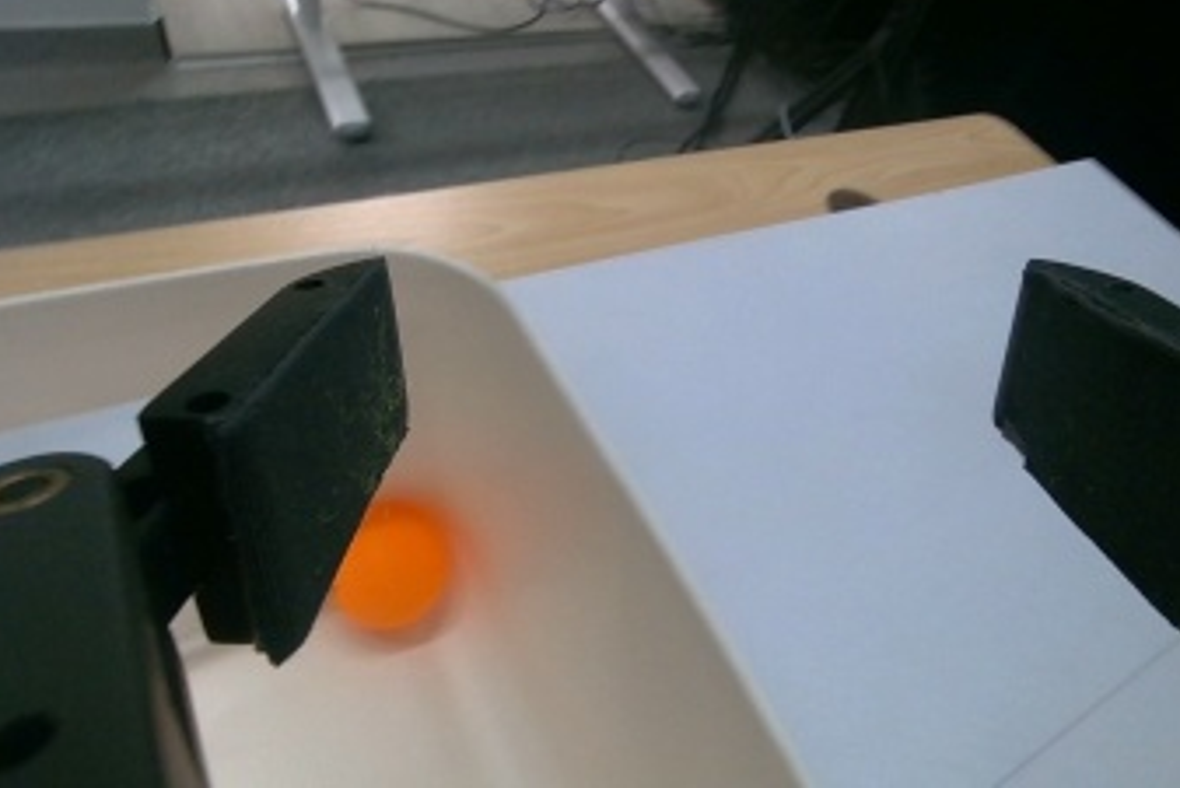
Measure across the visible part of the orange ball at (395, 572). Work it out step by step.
Actual span: about 4.4 cm
Endpoints: (370, 626), (426, 509)
Span in pixels = sqrt((426 - 370)^2 + (626 - 509)^2) = 130 px
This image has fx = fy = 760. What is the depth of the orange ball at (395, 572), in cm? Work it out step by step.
Depth = focal length * actual span / span in pixels = 760 * 4.4 / 130 = 25.7 cm
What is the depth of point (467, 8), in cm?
190.1
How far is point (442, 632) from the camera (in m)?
0.27
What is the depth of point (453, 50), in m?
1.76
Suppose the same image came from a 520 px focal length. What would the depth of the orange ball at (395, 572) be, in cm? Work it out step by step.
Depth = focal length * actual span / span in pixels = 520 * 4.4 / 130 = 17.6 cm
